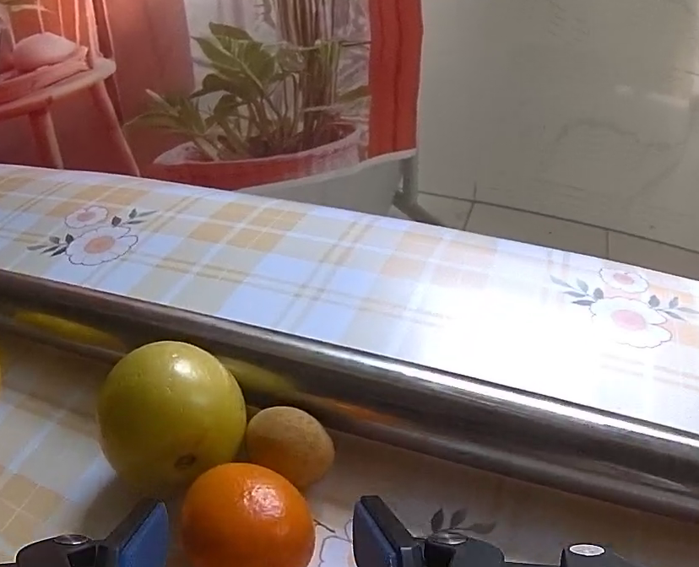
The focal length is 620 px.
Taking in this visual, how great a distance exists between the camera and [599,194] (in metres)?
1.241

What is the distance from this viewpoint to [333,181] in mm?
1061

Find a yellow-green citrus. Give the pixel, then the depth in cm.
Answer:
(172, 417), 17.0 cm

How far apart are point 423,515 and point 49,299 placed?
168 millimetres

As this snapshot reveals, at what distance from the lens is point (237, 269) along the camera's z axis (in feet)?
0.979

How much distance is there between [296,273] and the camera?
0.971 feet

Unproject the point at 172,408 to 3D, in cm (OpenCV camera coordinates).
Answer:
(-5.0, 3.5, 17.0)

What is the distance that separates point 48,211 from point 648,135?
3.728 feet

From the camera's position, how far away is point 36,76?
0.758 meters

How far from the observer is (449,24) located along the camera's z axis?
3.727 feet

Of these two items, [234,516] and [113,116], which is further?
[113,116]

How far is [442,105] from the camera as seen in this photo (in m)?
1.231

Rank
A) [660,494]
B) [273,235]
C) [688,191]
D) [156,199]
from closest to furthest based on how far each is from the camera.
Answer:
[660,494] < [273,235] < [156,199] < [688,191]

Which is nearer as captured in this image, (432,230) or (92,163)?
(432,230)

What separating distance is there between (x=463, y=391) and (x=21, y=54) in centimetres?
79.9

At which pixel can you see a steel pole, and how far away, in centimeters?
[459, 393], 19.1 centimeters

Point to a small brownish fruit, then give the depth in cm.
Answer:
(290, 446), 18.1 cm

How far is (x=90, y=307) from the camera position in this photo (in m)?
0.231

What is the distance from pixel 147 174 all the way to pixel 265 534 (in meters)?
0.860

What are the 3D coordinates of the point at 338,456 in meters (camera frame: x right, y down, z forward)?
(-0.003, 0.057, 0.203)
